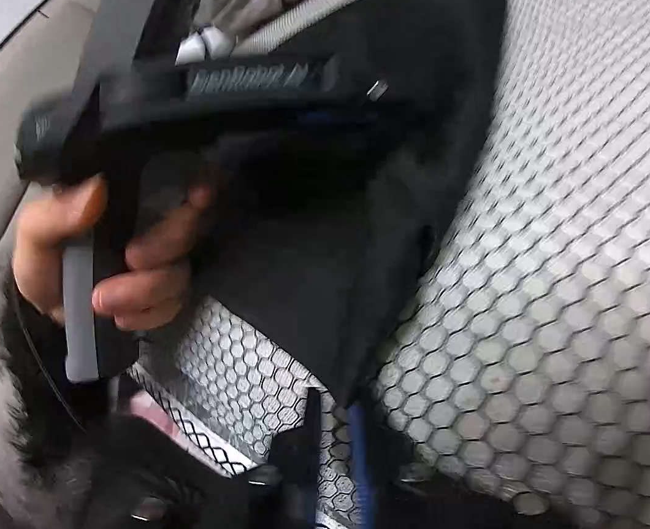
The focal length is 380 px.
Let me know the depth of pixel x=262, y=487. A rough figure will do. Tell me briefly. -> Approximately 3in.
Give the depth of pixel x=481, y=275 relative to the camera. A rough figure will do. Tell me briefly. -> 5in or so.
Which one's further back, the point at x=623, y=253 or pixel x=212, y=33? Answer in a sentence. -> Pixel x=212, y=33, it's more distant.
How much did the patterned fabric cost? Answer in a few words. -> Can't tell from the photo.
What's the distance to pixel x=637, y=239 from the camera position? A rough figure will do. Tell me briefly. -> Approximately 3in.
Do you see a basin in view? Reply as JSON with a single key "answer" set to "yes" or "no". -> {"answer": "no"}
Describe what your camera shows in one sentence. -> A hand holds a black and grey device with a pistol-style grip above dark cloth lying on a pale fabric with a hexagon pattern, with dark gripper jaws at the bottom edge.
